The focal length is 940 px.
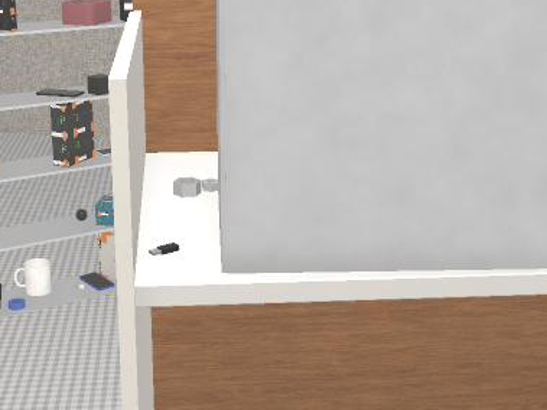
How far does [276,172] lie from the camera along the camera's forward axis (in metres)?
1.133

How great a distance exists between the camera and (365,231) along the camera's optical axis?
1.165 m

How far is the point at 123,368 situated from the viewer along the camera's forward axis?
3.788ft

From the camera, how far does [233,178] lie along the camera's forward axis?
1.131m

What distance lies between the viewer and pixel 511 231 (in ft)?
3.864

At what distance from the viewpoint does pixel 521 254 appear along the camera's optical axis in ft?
3.900

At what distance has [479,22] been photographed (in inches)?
42.99

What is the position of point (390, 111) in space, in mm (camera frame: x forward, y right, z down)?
(1118, 138, -110)

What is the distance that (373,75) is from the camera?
1.103m

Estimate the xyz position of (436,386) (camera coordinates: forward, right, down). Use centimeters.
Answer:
(205.7, 34.8, 38.7)

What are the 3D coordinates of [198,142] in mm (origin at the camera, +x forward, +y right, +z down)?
(1829, -146, -122)

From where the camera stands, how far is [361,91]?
110.8 centimetres
